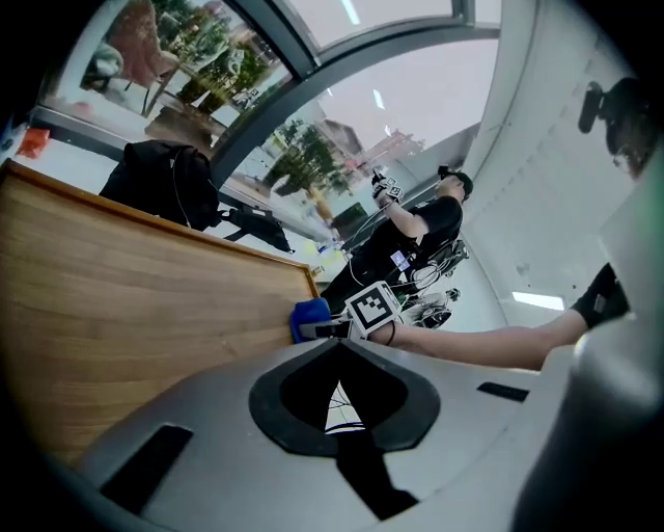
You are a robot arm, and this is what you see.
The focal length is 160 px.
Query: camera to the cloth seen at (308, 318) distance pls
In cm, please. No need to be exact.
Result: 30 centimeters.
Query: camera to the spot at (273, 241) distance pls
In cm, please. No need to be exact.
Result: 84 centimeters.
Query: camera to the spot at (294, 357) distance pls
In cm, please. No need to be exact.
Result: 7 centimeters.
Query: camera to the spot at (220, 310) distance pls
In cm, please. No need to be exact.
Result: 19 centimeters.
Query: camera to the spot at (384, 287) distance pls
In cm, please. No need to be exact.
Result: 26 centimeters.
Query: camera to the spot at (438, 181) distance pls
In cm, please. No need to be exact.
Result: 155 centimeters.
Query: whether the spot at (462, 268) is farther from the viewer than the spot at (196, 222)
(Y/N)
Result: Y.
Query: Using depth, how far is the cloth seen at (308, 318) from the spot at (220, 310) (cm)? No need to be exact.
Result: 16 centimeters.
